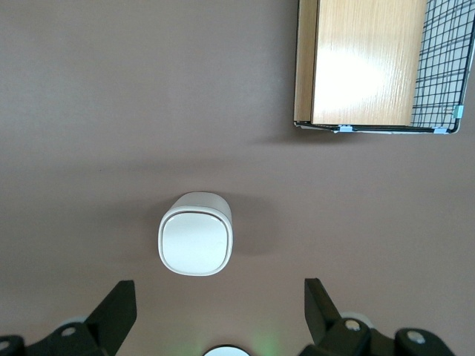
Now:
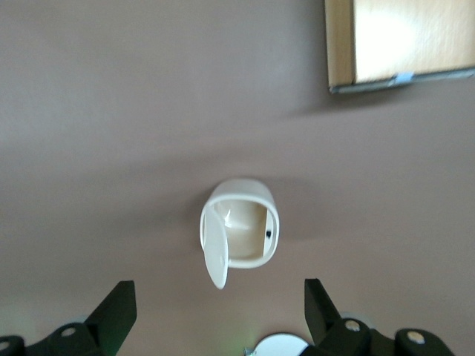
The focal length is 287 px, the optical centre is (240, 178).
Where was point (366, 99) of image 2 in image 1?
[324, 136]
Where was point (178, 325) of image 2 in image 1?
hidden
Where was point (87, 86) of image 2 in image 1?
[68, 86]
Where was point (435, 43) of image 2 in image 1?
[379, 101]
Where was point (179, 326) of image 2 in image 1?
hidden
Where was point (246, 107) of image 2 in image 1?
[217, 128]
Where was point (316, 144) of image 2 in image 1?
[277, 170]
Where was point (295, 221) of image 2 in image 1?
[250, 238]
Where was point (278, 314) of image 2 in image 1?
[225, 324]
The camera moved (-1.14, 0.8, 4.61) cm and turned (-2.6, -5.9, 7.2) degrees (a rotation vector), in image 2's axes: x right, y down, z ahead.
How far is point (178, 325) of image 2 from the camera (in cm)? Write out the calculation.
Match in image 1: hidden, so can't triangulate
Estimated depth: about 69.9 cm
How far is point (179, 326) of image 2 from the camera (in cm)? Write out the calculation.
Match in image 1: hidden, so can't triangulate
Estimated depth: about 69.9 cm
